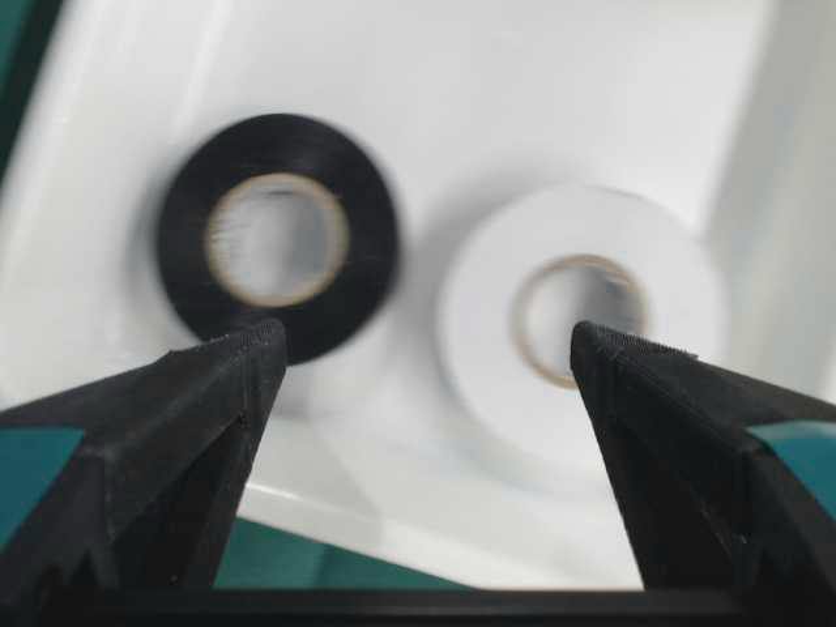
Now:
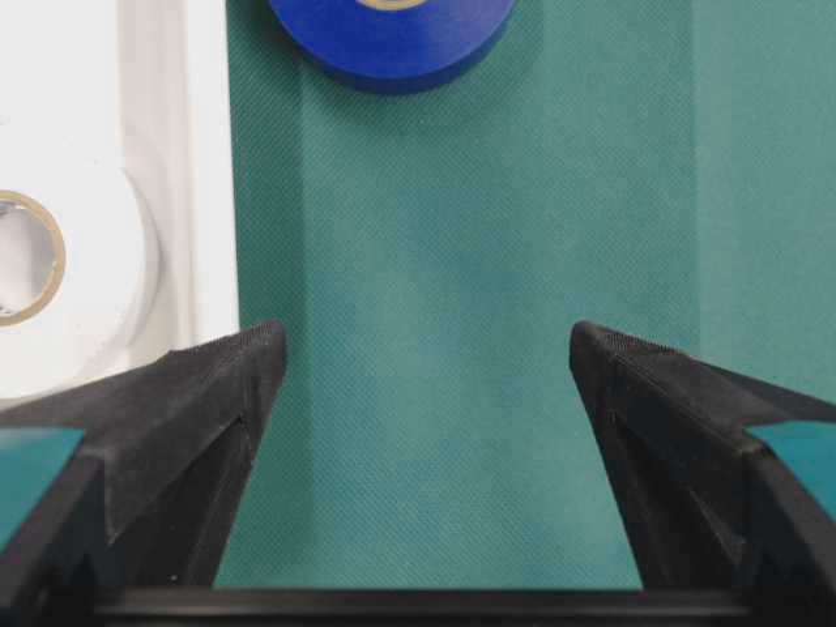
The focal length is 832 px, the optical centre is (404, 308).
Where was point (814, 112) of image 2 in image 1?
out of view
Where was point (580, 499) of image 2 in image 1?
out of view
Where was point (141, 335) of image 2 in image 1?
hidden
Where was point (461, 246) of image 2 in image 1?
out of view
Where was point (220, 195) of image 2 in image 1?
out of view
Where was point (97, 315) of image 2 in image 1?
hidden
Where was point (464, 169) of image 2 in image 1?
out of view
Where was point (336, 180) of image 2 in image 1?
out of view
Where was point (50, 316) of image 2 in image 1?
hidden
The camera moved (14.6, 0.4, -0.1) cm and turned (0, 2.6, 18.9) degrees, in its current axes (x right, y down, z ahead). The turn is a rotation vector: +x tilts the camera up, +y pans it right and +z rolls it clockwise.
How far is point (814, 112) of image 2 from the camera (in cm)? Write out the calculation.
Same point in image 1: out of view, so can't triangulate
Depth ≈ 24.4 cm
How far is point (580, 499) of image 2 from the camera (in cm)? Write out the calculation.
Same point in image 1: out of view, so can't triangulate
Depth ≈ 24.2 cm
